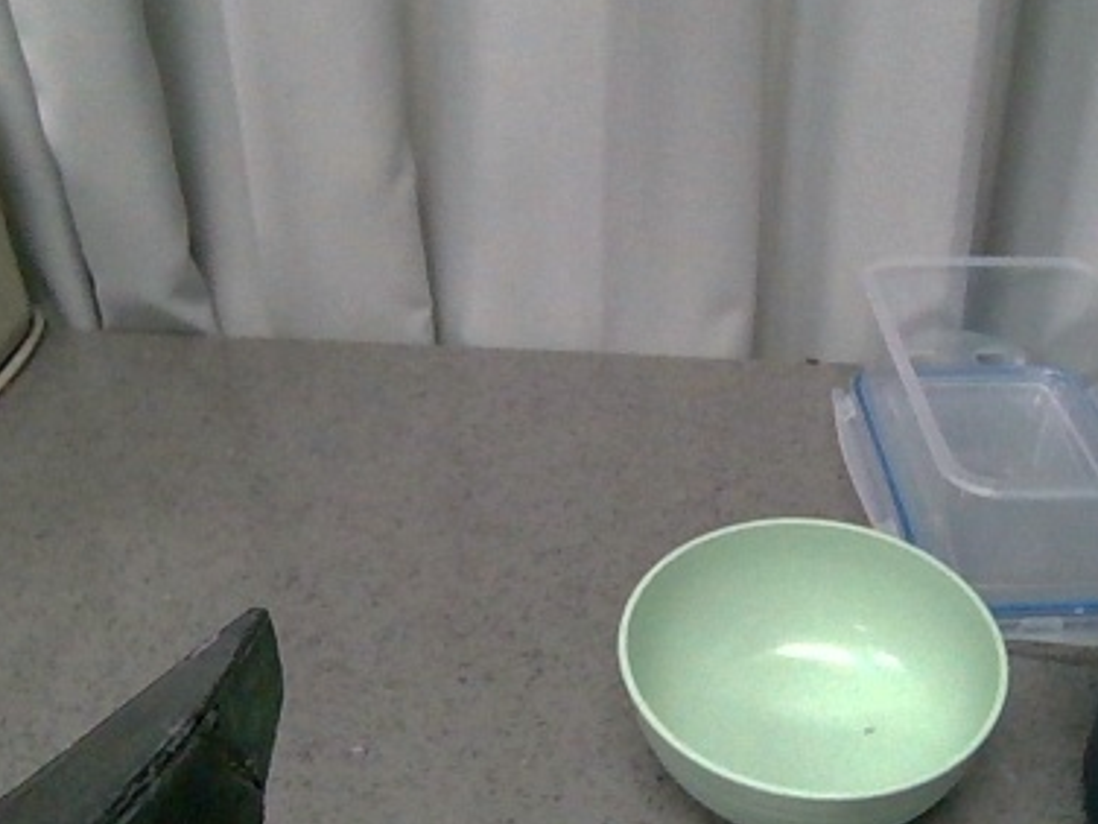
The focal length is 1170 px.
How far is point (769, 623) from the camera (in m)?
0.46
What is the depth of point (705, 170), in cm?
62.7
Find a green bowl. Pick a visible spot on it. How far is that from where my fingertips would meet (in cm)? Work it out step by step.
Where the fingertips would meet: at (731, 638), depth ≈ 10.0 cm
Green bowl: at (810, 667), depth ≈ 45.2 cm
Ahead = object depth - fingertip depth = 45.2 - 10.0 = 35.2 cm
Right of the fingertips ≈ 5.8 cm
Down from the fingertips ≈ 9.1 cm
Straight-line distance = sqrt(ahead^2 + right^2 + down^2) = sqrt(35.2^2 + 5.8^2 + 9.1^2) = 36.8 cm
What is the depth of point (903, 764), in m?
0.41
